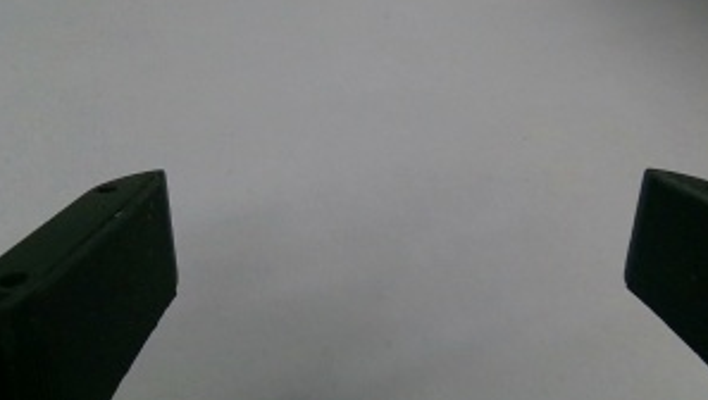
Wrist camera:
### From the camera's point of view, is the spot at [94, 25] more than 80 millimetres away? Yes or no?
Yes.

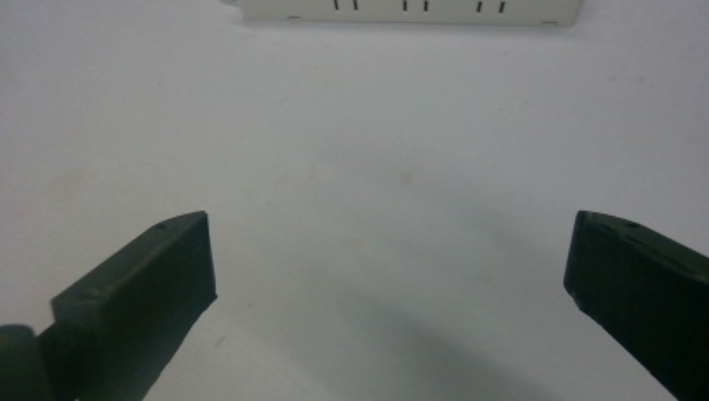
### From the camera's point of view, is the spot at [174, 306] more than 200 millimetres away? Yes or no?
No.

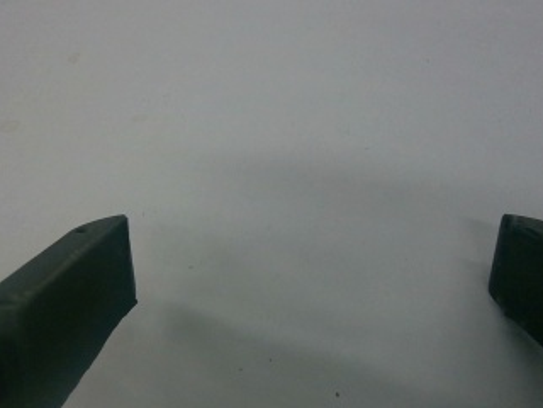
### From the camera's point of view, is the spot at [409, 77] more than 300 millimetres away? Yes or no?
No.

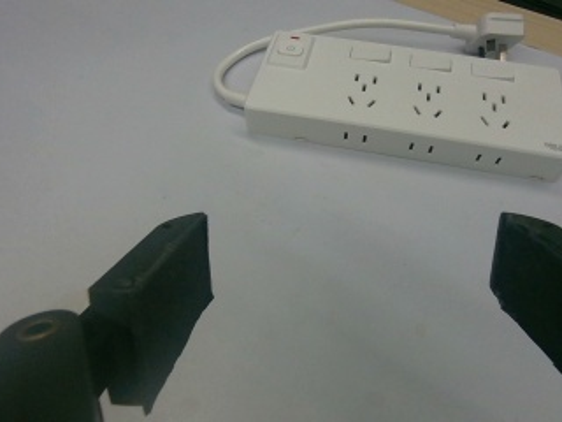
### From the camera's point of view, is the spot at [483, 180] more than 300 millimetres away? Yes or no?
No.

